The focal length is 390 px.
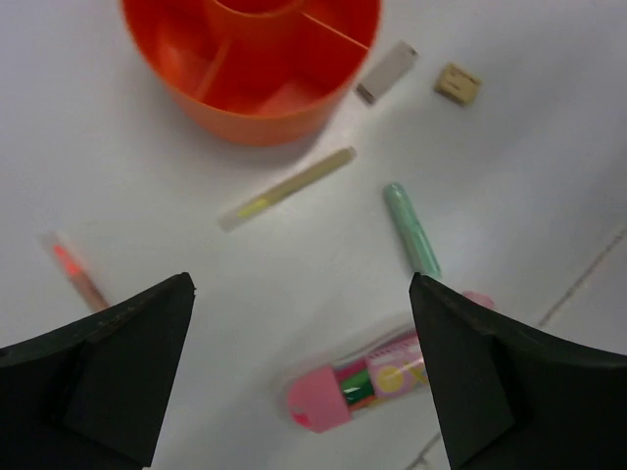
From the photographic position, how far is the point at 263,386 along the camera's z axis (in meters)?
0.30

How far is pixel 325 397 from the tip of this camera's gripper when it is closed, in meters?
0.15

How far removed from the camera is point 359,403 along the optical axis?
0.890 ft

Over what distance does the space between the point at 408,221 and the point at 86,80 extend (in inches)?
10.65

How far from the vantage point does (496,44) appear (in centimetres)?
33.2

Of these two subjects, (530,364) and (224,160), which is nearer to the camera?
(530,364)

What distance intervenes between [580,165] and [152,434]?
0.38m

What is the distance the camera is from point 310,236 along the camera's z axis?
1.006 feet

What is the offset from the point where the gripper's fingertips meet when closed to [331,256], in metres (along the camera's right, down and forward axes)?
(0.018, -0.002, 0.159)

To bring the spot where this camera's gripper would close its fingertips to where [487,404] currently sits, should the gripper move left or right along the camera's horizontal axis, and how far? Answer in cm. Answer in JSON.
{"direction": "right", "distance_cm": 4.5}

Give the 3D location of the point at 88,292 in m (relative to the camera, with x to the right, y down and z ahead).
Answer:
(-0.171, 0.042, 0.285)

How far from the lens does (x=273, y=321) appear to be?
30.1 cm

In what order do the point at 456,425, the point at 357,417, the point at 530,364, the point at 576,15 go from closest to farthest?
1. the point at 530,364
2. the point at 456,425
3. the point at 357,417
4. the point at 576,15

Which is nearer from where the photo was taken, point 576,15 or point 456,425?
point 456,425

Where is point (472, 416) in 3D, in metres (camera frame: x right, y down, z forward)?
(0.038, 0.044, 0.093)

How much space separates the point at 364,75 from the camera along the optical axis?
31.1 cm

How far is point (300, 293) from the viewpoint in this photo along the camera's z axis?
30.4 cm

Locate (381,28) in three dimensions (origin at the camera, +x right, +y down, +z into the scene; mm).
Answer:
(54, -173, 318)

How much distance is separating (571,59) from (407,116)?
165 mm

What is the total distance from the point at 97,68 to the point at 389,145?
9.26 inches

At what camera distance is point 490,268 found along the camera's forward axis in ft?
1.07

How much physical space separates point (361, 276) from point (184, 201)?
151 mm

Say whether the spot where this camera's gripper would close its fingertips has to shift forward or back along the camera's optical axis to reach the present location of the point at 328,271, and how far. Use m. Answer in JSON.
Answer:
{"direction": "forward", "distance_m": 0.159}

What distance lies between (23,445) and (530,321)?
35.4 centimetres

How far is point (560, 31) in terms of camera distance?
0.34 metres

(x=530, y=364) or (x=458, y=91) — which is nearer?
(x=530, y=364)

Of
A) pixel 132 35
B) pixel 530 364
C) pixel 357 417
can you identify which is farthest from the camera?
pixel 357 417
